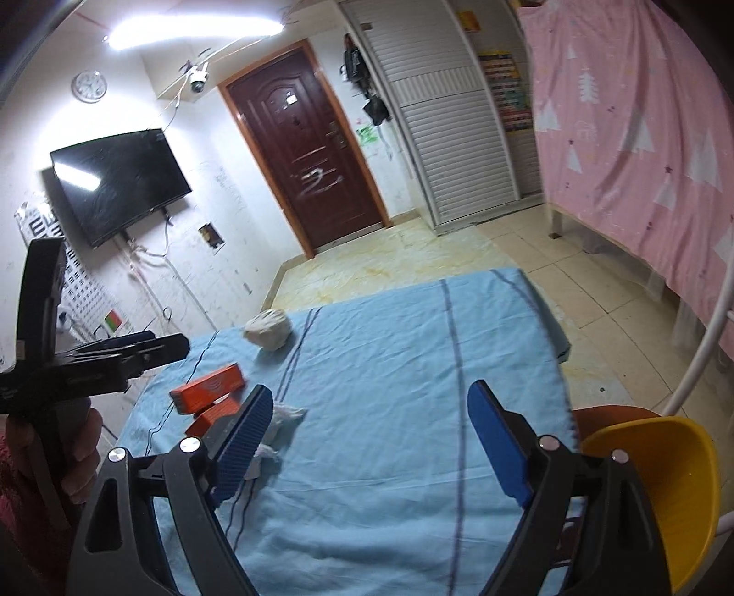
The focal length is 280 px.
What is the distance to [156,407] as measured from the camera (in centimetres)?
32.6

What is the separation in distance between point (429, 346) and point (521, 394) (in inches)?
3.62

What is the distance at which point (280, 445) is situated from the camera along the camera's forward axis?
0.210m

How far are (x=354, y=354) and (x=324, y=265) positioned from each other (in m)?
2.314

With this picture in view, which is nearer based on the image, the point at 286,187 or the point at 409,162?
the point at 409,162

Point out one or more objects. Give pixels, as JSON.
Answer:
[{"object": "yellow plastic bin", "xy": [664, 494]}, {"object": "wall television", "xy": [119, 183]}]

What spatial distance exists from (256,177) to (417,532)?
2.766 meters

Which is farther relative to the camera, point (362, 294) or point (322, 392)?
point (362, 294)

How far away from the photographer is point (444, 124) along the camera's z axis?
62.72 inches

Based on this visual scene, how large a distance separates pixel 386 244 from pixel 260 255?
1140 mm

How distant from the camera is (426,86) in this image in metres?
1.427

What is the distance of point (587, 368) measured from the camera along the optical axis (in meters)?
0.828

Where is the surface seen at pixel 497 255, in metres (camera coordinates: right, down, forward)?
(0.811, -0.363, 1.610)

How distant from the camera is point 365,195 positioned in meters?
2.485

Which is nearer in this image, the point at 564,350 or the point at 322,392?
the point at 322,392

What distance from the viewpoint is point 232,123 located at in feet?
6.264

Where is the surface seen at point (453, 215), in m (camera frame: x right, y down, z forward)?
(0.652, -0.754, 2.014)

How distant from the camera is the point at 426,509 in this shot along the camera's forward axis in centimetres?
13.3
